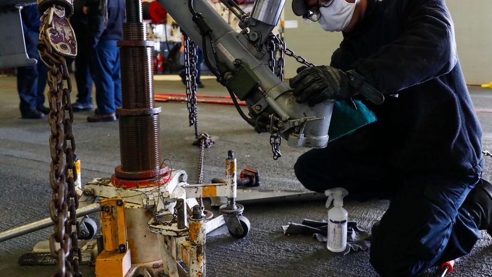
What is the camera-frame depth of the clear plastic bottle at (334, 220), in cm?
178.4
